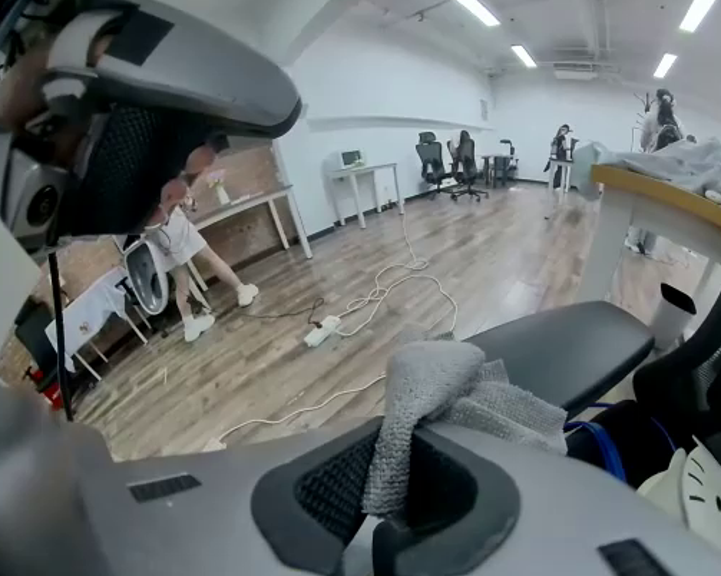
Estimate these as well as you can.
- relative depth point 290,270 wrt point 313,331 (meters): 0.9
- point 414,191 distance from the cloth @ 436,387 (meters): 4.2
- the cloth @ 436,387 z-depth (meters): 0.1
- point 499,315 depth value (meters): 1.0
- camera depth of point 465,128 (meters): 3.8
